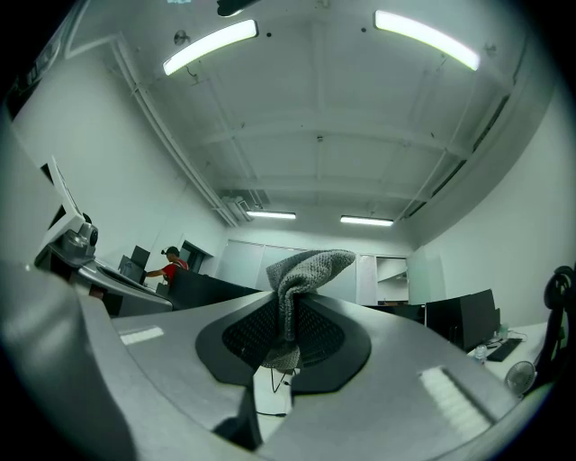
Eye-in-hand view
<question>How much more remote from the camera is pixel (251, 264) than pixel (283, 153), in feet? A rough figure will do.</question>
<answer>3 ft</answer>
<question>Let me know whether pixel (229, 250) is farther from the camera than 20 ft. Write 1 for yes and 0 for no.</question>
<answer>0</answer>
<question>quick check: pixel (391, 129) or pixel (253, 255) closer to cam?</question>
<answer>pixel (391, 129)</answer>
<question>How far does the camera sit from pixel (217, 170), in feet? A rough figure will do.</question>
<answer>10 ft</answer>
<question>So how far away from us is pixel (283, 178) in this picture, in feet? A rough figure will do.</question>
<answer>10 ft</answer>
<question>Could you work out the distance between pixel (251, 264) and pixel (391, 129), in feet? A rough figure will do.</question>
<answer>13 ft</answer>
